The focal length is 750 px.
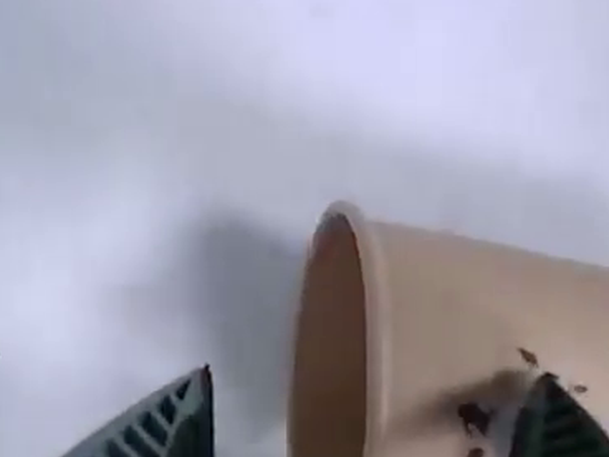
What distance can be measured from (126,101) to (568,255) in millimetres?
111

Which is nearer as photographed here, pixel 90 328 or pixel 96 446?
pixel 96 446

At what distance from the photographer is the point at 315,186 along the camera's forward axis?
0.582ft

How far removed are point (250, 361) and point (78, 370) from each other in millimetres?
42

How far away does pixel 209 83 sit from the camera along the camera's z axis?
174 millimetres

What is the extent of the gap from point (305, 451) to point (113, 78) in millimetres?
96

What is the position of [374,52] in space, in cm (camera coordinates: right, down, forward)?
(1.6, -4.1, 17.6)

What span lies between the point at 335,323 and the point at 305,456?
31 millimetres

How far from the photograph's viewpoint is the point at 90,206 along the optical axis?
17.4 cm

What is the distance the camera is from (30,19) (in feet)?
0.557

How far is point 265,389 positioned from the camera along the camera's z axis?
7.12 inches

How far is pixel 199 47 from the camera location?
0.567ft

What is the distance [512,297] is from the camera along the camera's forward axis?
5.17 inches

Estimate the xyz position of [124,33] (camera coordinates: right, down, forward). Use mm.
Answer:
(-41, -45, 171)

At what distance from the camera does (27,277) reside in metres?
0.174

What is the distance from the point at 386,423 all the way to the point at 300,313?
0.191 feet

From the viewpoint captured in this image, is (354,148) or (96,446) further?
(354,148)

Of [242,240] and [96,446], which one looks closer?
[96,446]

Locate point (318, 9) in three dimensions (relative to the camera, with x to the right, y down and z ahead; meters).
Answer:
(0.003, -0.050, 0.174)

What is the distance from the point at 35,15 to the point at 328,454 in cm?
12.0

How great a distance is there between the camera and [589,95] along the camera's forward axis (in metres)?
0.180
